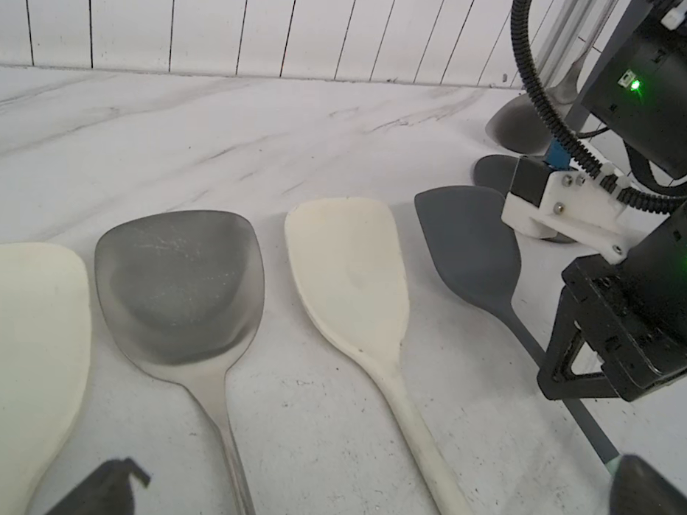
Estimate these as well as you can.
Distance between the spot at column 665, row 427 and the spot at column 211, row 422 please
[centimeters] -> 32.4cm
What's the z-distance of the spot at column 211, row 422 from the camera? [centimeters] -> 28.2cm
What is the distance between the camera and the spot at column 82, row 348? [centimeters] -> 26.3cm
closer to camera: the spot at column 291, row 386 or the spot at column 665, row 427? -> The spot at column 291, row 386
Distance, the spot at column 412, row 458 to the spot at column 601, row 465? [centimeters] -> 13.5cm
